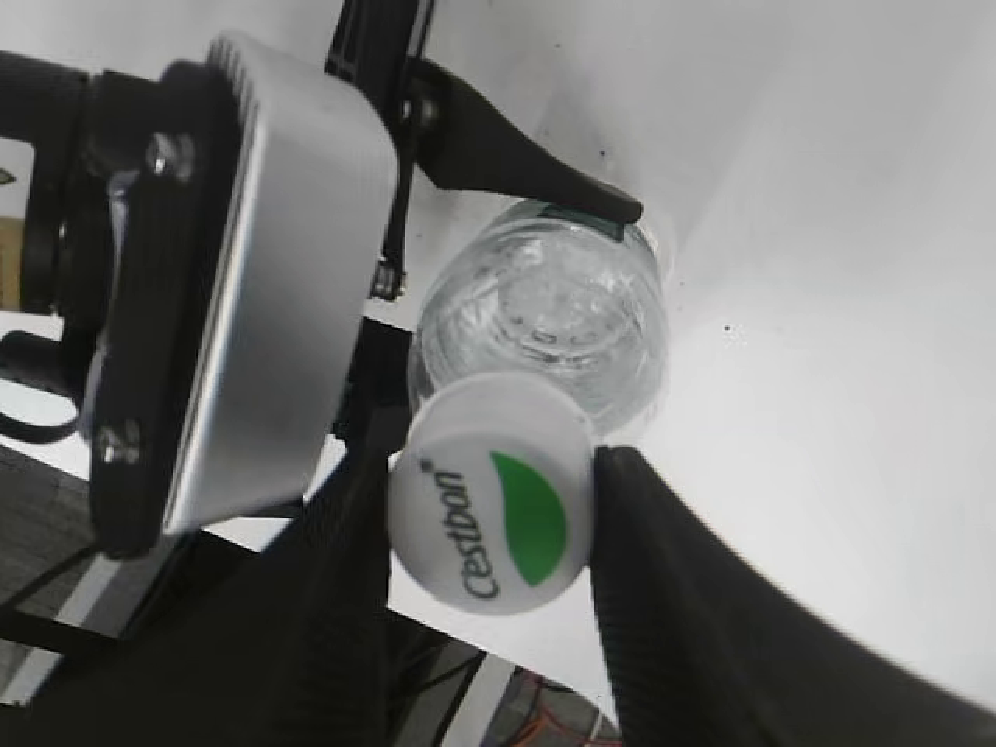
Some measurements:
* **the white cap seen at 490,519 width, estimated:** 1.2in
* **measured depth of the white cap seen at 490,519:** 4.2in
